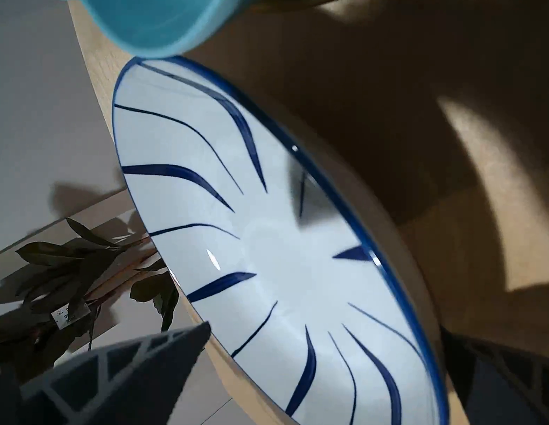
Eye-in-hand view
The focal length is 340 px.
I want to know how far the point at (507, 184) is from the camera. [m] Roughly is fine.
0.08 meters.

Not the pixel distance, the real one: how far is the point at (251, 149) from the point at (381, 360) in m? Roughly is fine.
0.10 meters.

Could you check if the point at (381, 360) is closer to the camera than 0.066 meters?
No.

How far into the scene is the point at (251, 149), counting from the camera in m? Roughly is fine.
0.14 meters.

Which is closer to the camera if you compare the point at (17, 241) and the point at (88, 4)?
The point at (88, 4).

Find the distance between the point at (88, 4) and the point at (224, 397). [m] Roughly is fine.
2.66 meters.

